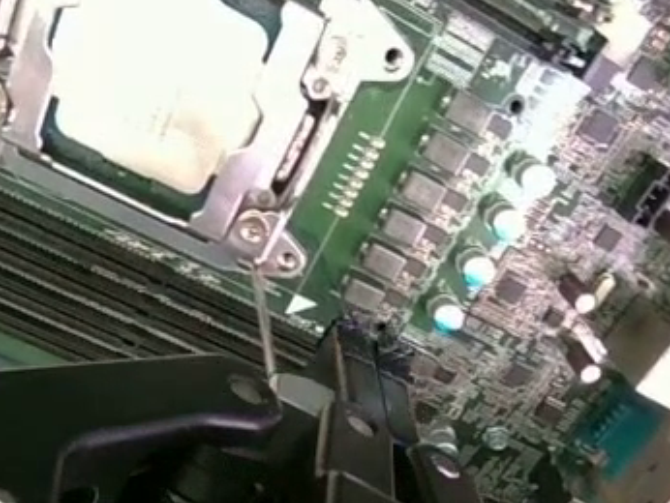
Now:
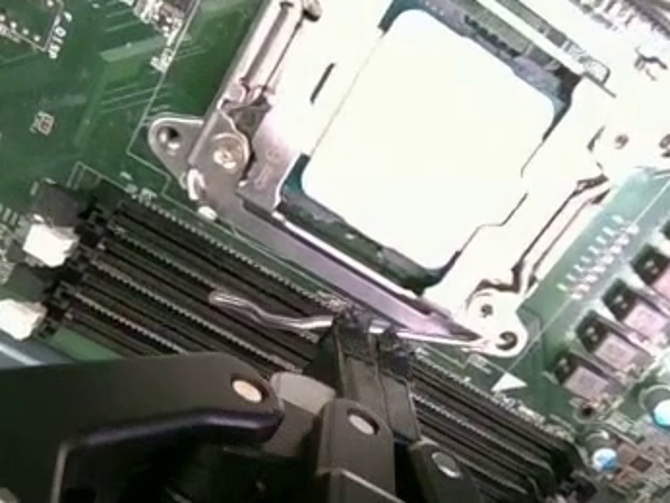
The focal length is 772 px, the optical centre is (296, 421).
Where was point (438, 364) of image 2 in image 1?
[231, 292]
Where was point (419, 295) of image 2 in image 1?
[188, 221]
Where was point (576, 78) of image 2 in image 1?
[282, 2]
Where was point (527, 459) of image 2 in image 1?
hidden
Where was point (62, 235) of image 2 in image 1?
out of view
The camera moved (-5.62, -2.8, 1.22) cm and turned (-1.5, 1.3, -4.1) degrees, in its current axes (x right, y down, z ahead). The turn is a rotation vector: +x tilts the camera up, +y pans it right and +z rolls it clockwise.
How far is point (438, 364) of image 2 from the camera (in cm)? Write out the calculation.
Match in image 1: (231, 292)
Lens distortion: small
Corrected for the turn = (231, 292) rotated by (1.5, -1.3, 4.1) degrees = (223, 266)
Parallax in x = 223 - 438 = -215 px
Pixels from centre = 223 - 296 = -73 px
Depth = (focal length * move right - pixels from centre * move ahead) / parallax = (772 * (-5.62) - (-73) * 1.22) / (-215) = (-4338.64 - (-89.06)) / (-215) = -4249.58 / (-215) = 19.8 cm
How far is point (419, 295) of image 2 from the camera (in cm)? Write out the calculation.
Match in image 1: (188, 221)
Lens distortion: small
Corrected for the turn = (188, 221) rotated by (1.5, -1.3, 4.1) degrees = (185, 191)
Parallax in x = 185 - 419 = -234 px
Pixels from centre = 185 - 296 = -111 px
Depth = (focal length * move right - pixels from centre * move ahead) / parallax = (772 * (-5.62) - (-111) * 1.22) / (-234) = (-4338.64 - (-135.42)) / (-234) = -4203.22 / (-234) = 18.0 cm
